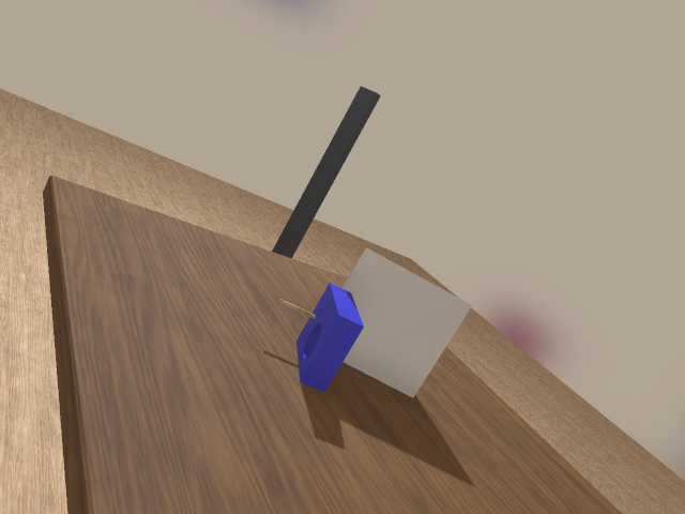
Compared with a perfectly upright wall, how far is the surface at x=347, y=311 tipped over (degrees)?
90°

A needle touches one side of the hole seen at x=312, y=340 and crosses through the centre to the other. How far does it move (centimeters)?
4.2 centimeters

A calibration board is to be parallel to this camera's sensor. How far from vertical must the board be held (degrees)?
12°

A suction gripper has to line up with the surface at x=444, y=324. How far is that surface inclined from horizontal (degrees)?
90°

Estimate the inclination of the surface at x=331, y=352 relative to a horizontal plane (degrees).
90°

